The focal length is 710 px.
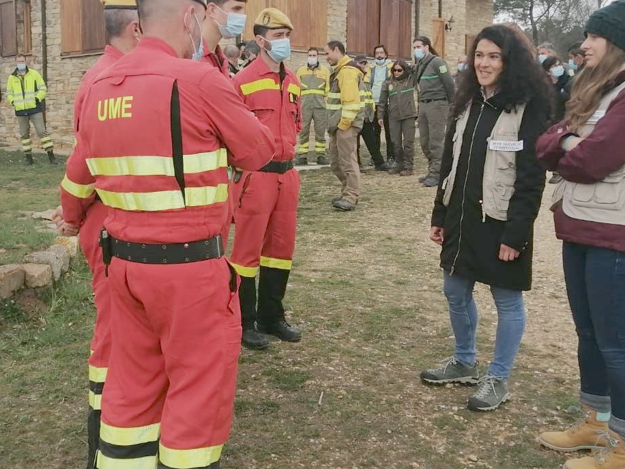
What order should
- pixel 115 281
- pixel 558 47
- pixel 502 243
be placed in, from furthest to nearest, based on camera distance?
pixel 558 47
pixel 502 243
pixel 115 281

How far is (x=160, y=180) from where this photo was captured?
6.89 feet

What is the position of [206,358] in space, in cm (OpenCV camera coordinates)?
(-32, 37, 214)

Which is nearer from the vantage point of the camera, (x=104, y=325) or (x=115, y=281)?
(x=115, y=281)

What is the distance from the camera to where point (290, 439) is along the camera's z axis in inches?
130

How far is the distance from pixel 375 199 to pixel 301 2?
5810mm

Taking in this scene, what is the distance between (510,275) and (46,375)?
2503 mm

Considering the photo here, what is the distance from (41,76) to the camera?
13093 millimetres

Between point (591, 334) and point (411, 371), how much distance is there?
3.95 ft

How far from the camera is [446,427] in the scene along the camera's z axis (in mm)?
3463

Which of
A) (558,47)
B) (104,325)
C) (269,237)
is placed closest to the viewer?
(104,325)

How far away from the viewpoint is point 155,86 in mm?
2083

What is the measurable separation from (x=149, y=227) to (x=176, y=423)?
598 mm

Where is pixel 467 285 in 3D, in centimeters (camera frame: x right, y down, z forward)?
(77, 25, 364)

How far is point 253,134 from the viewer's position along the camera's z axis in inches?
87.5

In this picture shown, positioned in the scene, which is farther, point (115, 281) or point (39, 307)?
point (39, 307)

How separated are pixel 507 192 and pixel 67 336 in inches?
110

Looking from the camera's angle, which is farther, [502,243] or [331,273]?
[331,273]

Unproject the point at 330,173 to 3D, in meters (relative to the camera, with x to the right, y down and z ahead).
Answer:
(0.28, -0.97, 11.30)

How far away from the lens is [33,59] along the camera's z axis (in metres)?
14.7

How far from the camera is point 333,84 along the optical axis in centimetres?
977

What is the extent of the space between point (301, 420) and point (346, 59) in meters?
6.49

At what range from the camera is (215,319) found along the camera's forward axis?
7.10 ft
